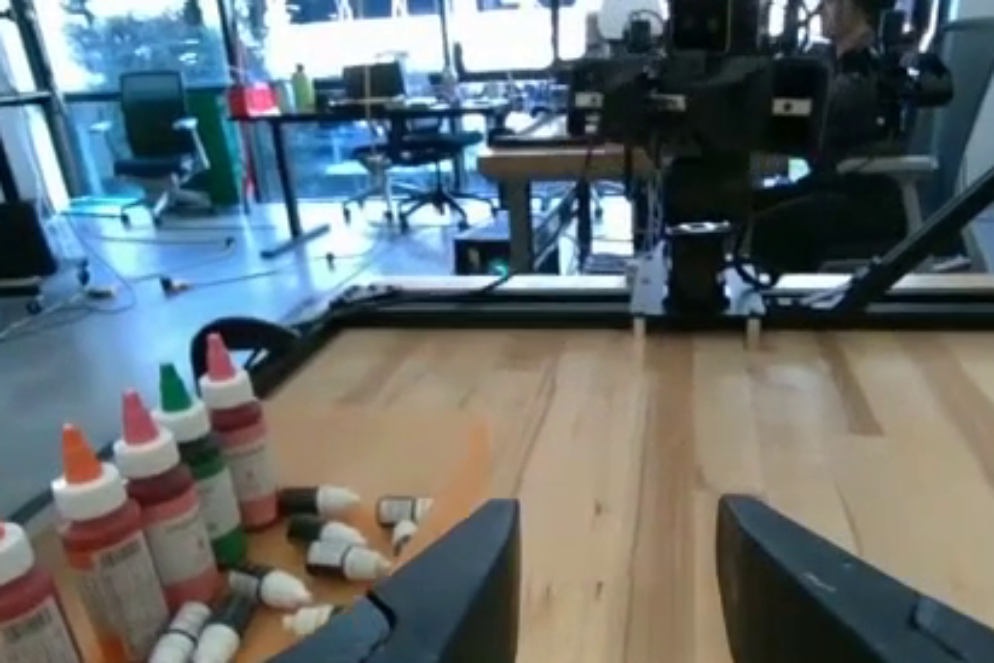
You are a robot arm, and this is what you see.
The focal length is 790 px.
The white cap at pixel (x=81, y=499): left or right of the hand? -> left
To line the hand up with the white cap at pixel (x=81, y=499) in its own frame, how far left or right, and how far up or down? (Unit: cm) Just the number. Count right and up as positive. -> [-21.5, -10.0]
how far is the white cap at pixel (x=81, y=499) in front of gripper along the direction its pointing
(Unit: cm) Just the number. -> 20.5
